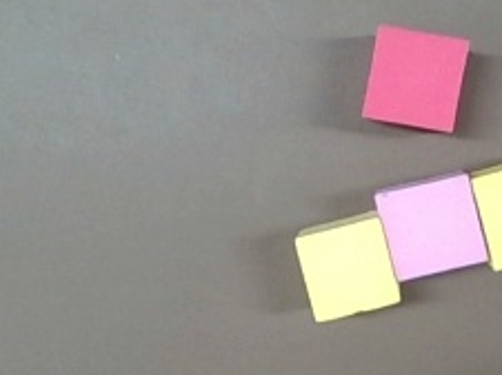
**With x increasing to the right across the image, is the x-coordinate of the yellow block @ column 347, row 269 less than that of the purple block @ column 432, row 218?**
yes

**Which side of the yellow block @ column 347, row 269, right or left, should a spoon go if it must sit between the yellow block @ column 347, row 269 and the purple block @ column 432, row 218 in the picture?**
right

